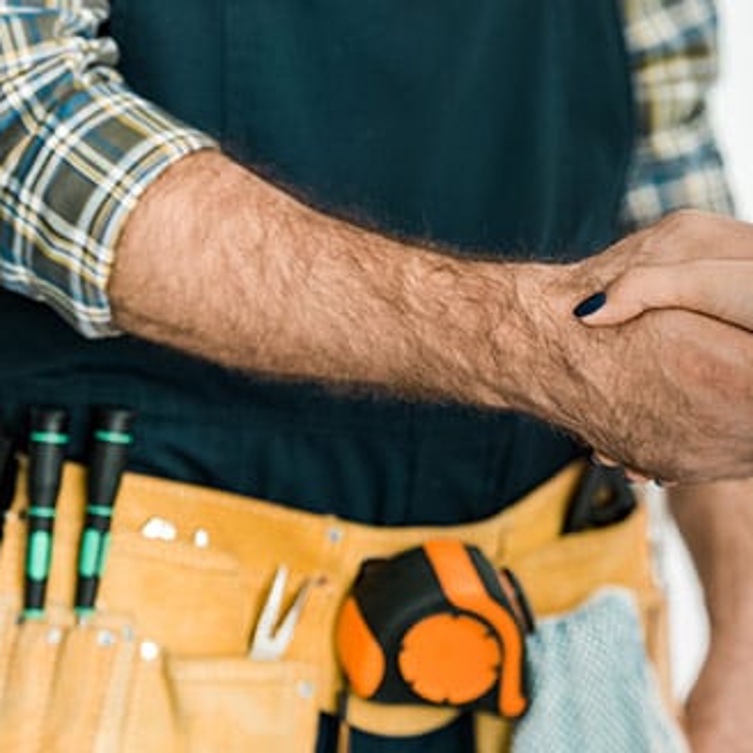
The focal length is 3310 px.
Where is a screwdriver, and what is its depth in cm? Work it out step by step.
Pixel: (102, 501)
Edges: (83, 620), (113, 407)
Apparent size = √((113 - 83)² + (620 - 407)²) = 215 px
True size ≈ 9.0 cm
Distance = focal length × true size / apparent size = 3310 × 9.0 / 215 = 138.6 cm
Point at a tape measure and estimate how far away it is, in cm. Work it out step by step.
Pixel: (437, 632)
Edges: (340, 609), (524, 653)
Apparent size = √((524 - 340)² + (653 - 609)²) = 189 px
True size ≈ 8.0 cm
Distance = focal length × true size / apparent size = 3310 × 8.0 / 189 = 140.1 cm
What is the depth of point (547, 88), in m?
1.48
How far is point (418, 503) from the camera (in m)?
1.45
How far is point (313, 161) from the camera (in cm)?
143.0
